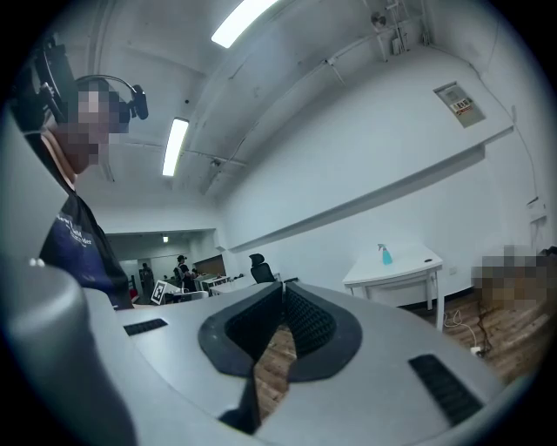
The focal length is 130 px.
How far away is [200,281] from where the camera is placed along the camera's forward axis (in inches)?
131.30

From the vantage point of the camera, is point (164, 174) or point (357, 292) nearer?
point (357, 292)

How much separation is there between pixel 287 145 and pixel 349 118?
95.4 cm

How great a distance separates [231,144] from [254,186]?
0.951 meters

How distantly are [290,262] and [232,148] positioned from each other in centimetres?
238.3

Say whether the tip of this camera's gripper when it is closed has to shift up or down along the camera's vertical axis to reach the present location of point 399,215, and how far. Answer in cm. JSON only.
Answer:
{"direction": "up", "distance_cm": 9.3}

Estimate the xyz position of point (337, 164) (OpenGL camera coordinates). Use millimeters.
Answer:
(639, 639, -1392)

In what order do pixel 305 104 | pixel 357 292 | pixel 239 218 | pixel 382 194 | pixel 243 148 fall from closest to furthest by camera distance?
pixel 382 194 < pixel 357 292 < pixel 305 104 < pixel 243 148 < pixel 239 218

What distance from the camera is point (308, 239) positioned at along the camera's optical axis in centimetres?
183.8

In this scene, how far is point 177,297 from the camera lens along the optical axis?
0.242 metres

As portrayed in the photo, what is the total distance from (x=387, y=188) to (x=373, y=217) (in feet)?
1.141

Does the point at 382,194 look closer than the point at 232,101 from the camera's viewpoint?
Yes

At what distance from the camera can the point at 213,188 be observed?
3.114 meters

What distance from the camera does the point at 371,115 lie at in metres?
1.070

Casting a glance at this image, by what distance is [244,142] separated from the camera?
205.6cm

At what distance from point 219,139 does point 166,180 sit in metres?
1.696

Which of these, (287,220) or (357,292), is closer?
(357,292)

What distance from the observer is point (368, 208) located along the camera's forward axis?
1312 mm

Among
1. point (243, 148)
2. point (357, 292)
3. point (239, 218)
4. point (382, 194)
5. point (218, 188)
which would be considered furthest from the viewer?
point (218, 188)

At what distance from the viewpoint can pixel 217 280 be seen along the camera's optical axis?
2.952 meters

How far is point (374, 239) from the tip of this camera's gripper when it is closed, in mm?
1571

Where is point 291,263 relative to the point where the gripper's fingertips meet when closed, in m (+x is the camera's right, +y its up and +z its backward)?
(0.168, -0.656, -1.942)

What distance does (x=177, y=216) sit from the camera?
2617 millimetres

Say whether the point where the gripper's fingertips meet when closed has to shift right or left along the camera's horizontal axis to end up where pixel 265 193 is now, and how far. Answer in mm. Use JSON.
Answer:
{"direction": "left", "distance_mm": 281}

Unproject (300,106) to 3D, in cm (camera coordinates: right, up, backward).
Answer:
(28.3, 170.4, -161.9)

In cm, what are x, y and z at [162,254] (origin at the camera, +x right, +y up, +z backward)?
(-500.6, -148.0, -428.0)

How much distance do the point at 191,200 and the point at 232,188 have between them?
118.3 cm
